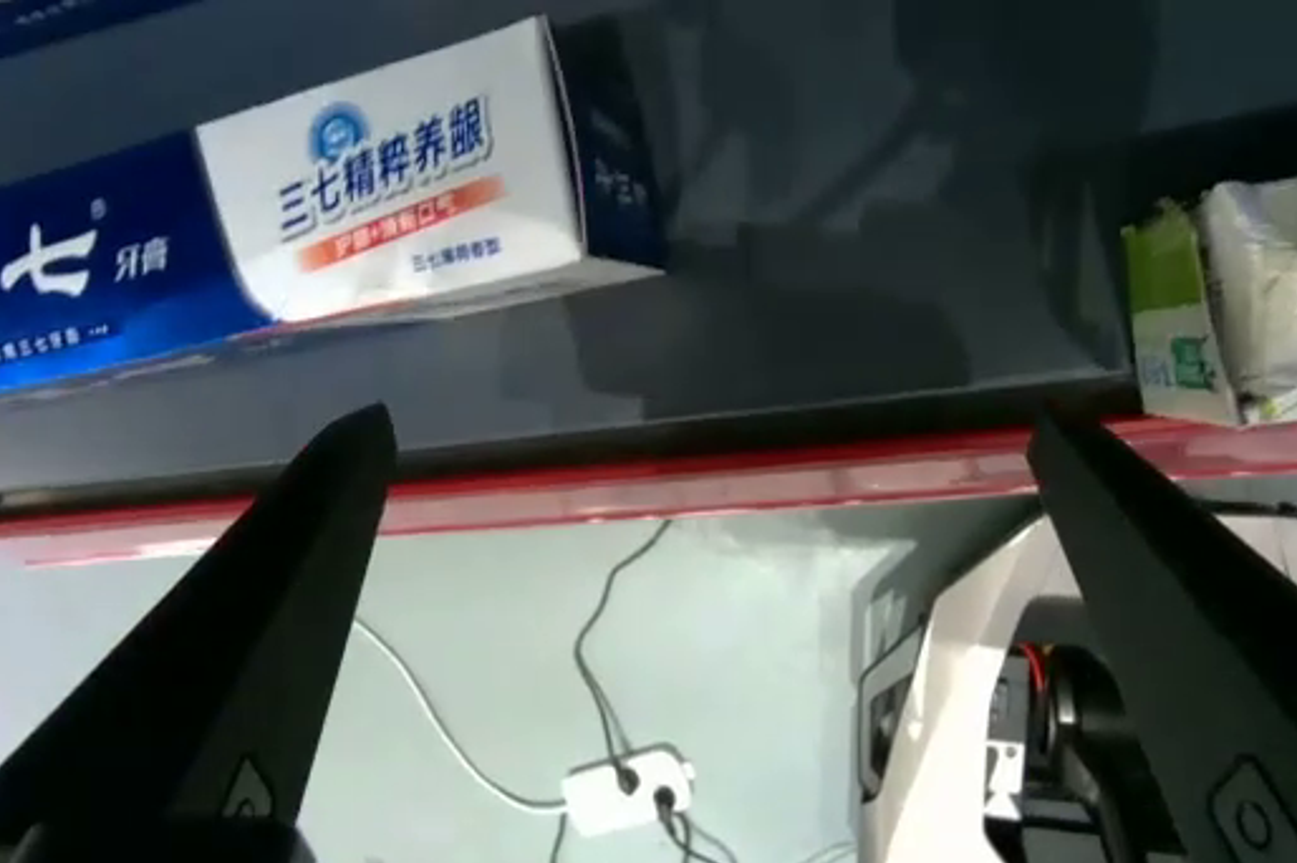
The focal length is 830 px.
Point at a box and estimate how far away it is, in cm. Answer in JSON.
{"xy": [422, 193], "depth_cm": 14.1}
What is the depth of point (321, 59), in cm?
20.6
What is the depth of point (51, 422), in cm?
24.5
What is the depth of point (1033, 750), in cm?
84.1
